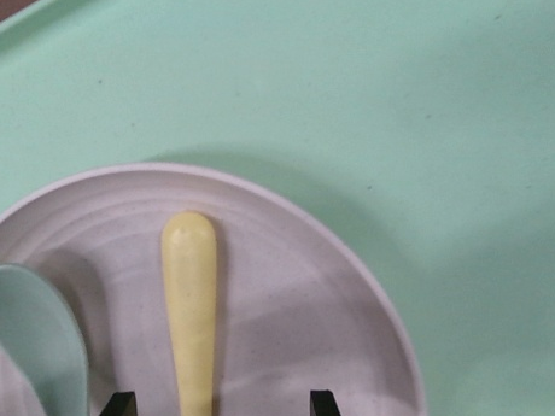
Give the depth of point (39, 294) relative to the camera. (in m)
Roughly 0.177 meters.
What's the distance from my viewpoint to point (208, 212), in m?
Roughly 0.184 meters.
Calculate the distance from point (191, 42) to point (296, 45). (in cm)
Roughly 4.1 centimeters.
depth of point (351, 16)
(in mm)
Roughly 178 millimeters.
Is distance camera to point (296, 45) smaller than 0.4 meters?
Yep.
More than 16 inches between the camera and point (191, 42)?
Nope.
